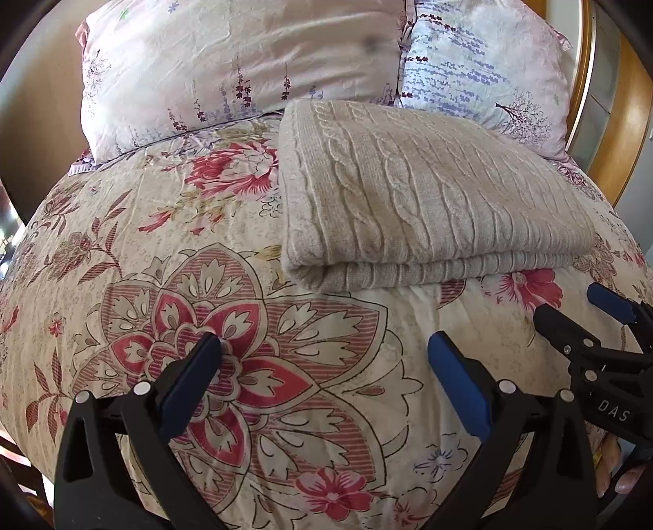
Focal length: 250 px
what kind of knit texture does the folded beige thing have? cable knit
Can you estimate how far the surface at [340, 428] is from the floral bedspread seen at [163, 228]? 180 millimeters
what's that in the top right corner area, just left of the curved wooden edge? it's a pillow with a light, printed cover.
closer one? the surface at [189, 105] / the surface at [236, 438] the surface at [236, 438]
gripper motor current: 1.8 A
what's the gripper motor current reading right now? the gripper motor current is reading 1.8 A.
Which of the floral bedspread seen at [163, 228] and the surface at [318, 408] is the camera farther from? the floral bedspread seen at [163, 228]
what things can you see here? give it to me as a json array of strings ["bed", "floral bedspread", "two pillows", "folded beige knit", "black and blue gripper arms"]
